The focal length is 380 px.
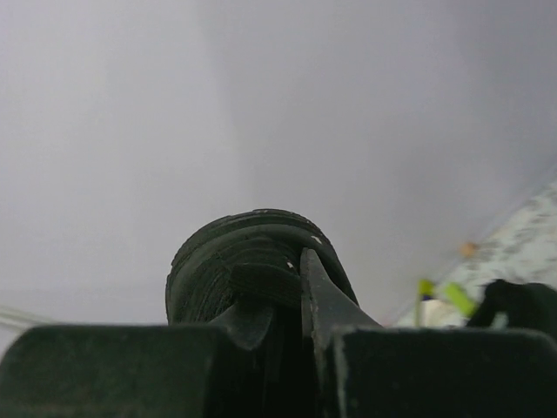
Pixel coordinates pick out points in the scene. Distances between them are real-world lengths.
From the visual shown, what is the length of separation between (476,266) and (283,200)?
14.50 inches

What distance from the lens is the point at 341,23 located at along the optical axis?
47.6 cm

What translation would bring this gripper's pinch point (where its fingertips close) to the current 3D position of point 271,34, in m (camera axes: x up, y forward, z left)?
(0.245, 0.339, 0.016)

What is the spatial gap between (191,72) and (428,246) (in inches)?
19.93

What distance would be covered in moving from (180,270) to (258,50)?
0.420m

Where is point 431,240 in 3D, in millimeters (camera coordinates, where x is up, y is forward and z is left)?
(-59, 684, -284)

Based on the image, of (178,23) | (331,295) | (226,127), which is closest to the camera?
(331,295)

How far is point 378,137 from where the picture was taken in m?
0.565

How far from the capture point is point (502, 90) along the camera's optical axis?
515mm

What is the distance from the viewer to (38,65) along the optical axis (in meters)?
0.526

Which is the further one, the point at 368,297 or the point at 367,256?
the point at 368,297

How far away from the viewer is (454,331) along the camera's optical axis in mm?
33

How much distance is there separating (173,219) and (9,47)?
331mm

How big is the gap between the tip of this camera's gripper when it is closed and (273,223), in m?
0.017

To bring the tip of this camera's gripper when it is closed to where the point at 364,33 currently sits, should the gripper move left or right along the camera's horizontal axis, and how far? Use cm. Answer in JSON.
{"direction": "right", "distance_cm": 10.4}

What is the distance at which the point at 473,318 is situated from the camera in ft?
1.651

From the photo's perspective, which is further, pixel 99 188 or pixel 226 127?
pixel 99 188

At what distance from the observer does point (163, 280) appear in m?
0.767

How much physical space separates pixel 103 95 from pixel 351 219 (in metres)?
0.433

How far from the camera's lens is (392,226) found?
0.667m

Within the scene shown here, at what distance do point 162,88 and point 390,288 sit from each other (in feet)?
1.848

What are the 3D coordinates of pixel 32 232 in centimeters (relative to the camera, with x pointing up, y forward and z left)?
(-4.4, 70.2, 44.7)

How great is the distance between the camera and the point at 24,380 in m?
0.032

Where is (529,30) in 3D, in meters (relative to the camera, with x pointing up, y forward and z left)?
(0.232, 0.469, -0.325)

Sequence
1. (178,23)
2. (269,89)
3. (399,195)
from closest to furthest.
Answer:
(178,23) → (269,89) → (399,195)

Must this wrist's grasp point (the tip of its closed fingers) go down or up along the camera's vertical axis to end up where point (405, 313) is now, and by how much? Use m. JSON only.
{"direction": "down", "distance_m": 0.203}

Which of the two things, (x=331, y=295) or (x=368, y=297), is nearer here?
(x=331, y=295)
